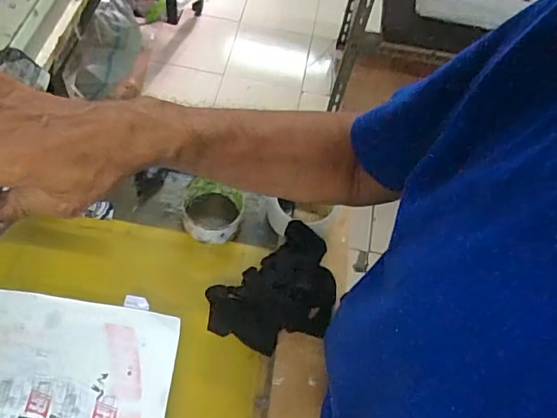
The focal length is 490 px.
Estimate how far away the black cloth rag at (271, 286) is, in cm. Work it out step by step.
Endpoints: (210, 331), (323, 240)
Real size ≈ 17.5 cm
Size in pixels = √((323 - 210)² + (331 - 240)²) = 145 px
Depth = focal length × real size / size in pixels = 490 × 17.5 / 145 = 59.1 cm
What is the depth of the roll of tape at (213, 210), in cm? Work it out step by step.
Endpoints: (212, 180), (212, 244)
Real size ≈ 8.4 cm
Size in pixels = 244 - 180 = 64 px
Depth = focal length × real size / size in pixels = 490 × 8.4 / 64 = 64.3 cm
